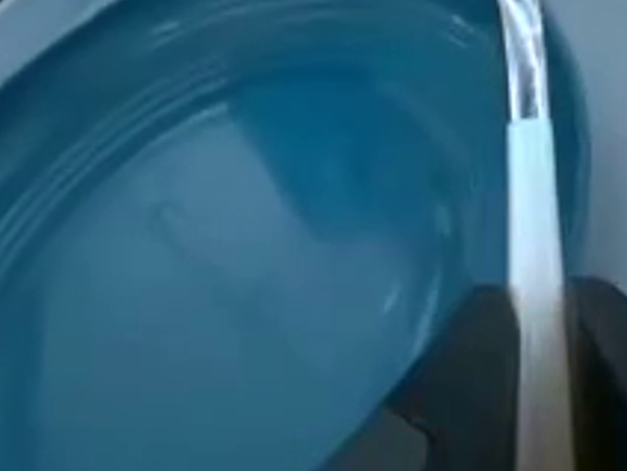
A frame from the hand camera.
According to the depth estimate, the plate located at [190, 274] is 291 millimeters from the camera.
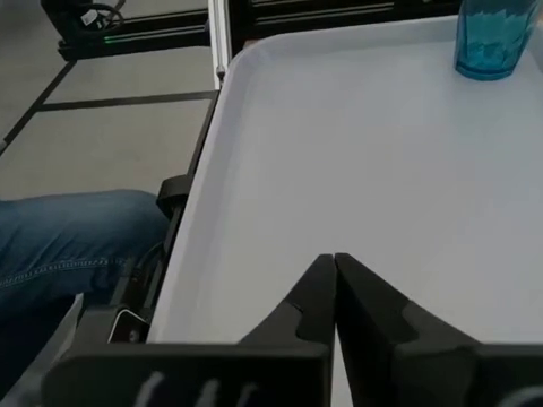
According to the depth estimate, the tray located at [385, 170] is 323 millimeters from the camera.
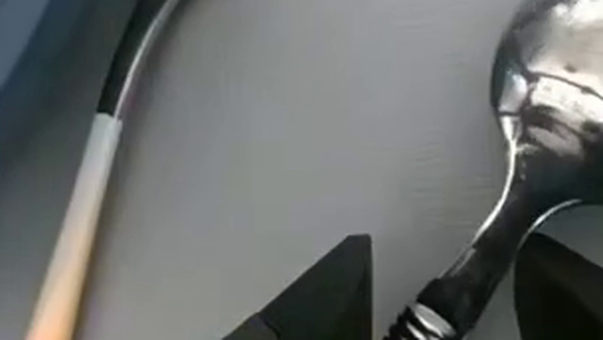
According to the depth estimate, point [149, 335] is 119 millimeters from the camera.
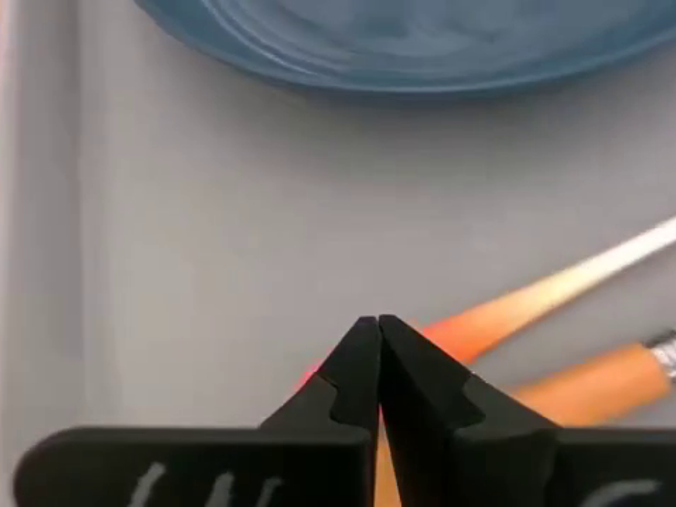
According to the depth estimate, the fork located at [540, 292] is 121 millimeters from the camera.
